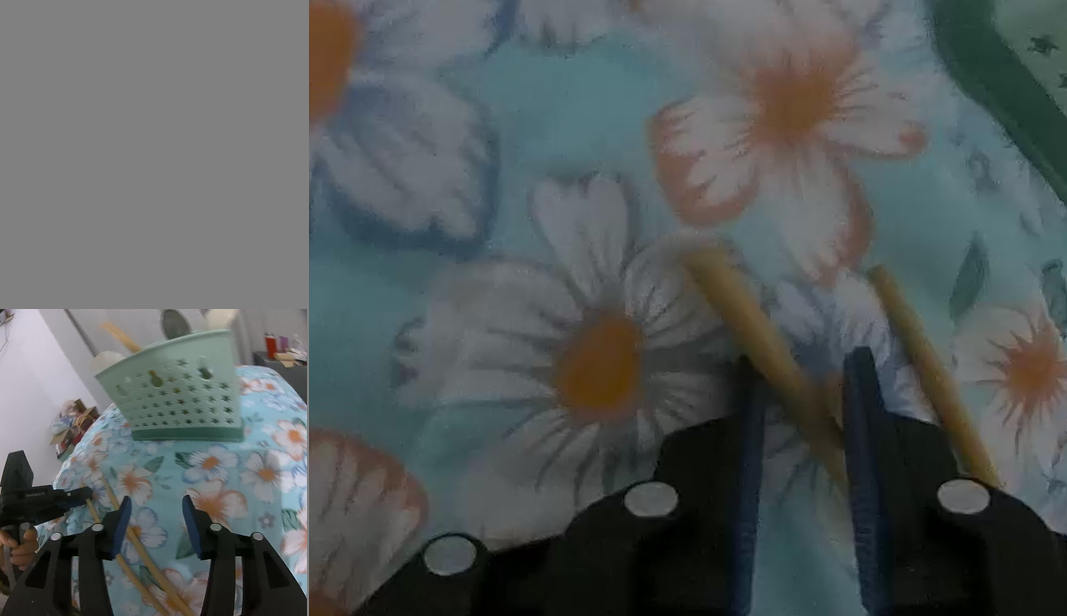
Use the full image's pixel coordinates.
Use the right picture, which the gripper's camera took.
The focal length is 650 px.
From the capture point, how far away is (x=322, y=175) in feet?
0.26

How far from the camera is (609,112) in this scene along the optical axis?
105 millimetres

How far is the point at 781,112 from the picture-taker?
12.3 cm

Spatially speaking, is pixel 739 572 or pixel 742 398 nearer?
pixel 739 572

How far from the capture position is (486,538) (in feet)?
0.28

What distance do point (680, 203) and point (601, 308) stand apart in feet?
0.08

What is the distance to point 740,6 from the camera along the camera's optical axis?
11.1 cm

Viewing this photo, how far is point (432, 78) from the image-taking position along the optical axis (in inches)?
3.44

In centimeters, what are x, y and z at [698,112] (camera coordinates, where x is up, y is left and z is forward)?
(3.5, -0.1, 11.5)

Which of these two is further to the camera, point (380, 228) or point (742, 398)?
point (742, 398)

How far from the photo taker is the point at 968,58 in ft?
0.59

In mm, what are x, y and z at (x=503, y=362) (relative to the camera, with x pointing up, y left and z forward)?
(-8, 27, 91)

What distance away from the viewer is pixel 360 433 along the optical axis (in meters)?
0.08

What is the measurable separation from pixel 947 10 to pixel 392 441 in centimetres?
19.2

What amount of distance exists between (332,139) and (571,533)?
0.06m

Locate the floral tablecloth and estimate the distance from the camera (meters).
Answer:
(316, 57), 0.077 meters
